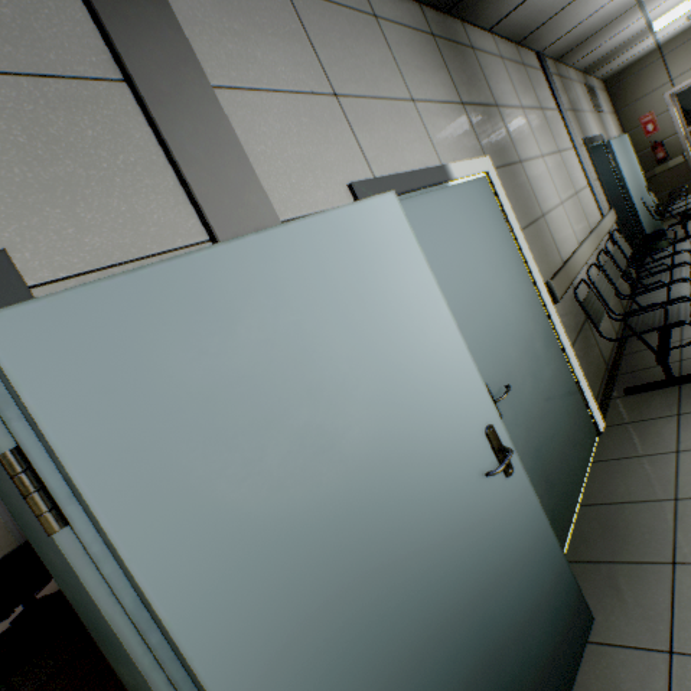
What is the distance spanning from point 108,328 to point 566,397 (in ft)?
9.99

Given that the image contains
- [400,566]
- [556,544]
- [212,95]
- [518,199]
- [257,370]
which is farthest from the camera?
[518,199]

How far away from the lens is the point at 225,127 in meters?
1.53

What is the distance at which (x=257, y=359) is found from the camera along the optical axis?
46.5 inches

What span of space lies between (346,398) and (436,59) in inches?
114

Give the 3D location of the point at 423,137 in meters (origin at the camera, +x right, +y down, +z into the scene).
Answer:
(0.43, -1.17, 2.76)

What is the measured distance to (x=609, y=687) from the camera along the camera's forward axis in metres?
1.72

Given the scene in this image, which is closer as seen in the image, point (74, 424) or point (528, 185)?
point (74, 424)

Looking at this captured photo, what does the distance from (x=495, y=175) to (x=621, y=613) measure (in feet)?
9.11

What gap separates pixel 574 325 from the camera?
392cm

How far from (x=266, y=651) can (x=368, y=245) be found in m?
1.24

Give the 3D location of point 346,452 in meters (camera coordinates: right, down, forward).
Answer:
(0.00, 0.31, 1.30)

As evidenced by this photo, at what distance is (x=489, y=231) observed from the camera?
10.0 ft

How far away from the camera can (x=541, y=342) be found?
3170mm

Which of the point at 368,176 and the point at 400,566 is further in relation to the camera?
the point at 368,176

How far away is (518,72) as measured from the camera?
501cm

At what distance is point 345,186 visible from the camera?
2.01 m

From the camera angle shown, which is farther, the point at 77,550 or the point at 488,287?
the point at 488,287

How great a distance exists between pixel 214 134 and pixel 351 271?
601 millimetres

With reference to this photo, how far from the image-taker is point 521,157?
4.17 metres

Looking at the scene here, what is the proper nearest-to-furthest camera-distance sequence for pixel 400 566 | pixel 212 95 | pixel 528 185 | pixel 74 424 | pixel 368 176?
pixel 74 424
pixel 400 566
pixel 212 95
pixel 368 176
pixel 528 185

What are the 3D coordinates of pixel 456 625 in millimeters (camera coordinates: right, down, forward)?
(348, 887, 1406)

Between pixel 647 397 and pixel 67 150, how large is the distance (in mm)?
4104
